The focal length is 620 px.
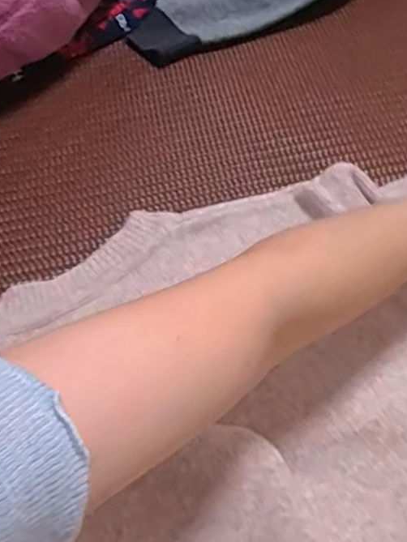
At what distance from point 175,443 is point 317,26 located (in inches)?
22.14

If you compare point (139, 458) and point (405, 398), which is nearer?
point (139, 458)

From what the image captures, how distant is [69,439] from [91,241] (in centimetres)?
31.4

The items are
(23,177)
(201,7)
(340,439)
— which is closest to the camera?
(340,439)

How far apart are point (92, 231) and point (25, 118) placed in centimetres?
17.1

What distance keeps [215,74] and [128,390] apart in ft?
1.528

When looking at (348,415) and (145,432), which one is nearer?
(145,432)

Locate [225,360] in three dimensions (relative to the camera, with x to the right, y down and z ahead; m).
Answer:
(0.010, 0.041, 0.306)

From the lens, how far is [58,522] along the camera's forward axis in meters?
0.247

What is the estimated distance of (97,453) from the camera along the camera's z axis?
0.267m

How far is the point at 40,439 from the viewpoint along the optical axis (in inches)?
9.26

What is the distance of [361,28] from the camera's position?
0.696 m

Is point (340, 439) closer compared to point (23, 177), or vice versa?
point (340, 439)

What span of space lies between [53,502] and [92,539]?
160 mm

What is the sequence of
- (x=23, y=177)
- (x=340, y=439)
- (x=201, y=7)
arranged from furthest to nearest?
(x=201, y=7) → (x=23, y=177) → (x=340, y=439)

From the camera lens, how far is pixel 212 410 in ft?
1.001

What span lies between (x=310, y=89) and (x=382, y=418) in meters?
0.349

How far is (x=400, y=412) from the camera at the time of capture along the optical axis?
17.53 inches

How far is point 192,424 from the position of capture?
0.975 ft

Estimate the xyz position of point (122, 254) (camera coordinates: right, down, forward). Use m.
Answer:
(-0.068, -0.015, 0.519)

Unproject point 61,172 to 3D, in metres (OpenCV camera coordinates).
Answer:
(-0.137, -0.096, 0.583)

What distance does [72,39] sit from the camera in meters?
0.658

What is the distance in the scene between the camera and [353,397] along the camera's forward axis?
448mm
